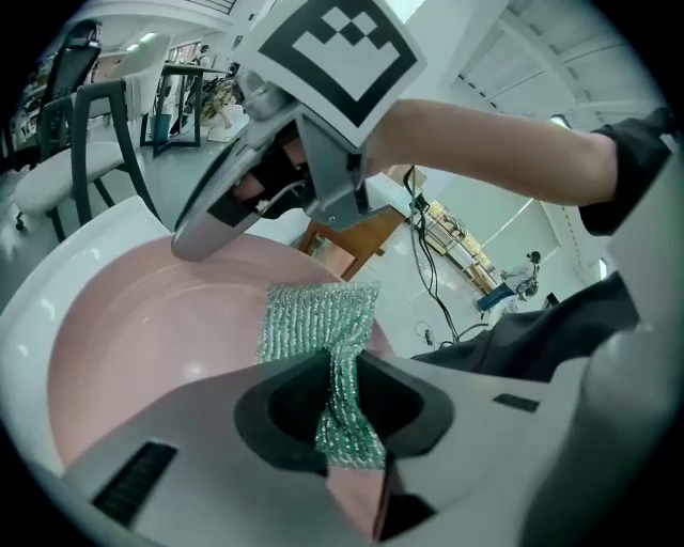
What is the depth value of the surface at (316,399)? about 0.084 metres
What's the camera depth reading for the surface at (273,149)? about 0.065 metres
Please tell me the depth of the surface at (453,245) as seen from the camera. about 2.730 metres
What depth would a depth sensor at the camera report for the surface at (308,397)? about 0.076 metres
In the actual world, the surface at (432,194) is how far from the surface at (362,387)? about 3.560 metres
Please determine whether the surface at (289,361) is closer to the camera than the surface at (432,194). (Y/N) Y
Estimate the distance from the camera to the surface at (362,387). about 0.091 metres
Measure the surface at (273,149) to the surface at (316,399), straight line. about 0.143 metres
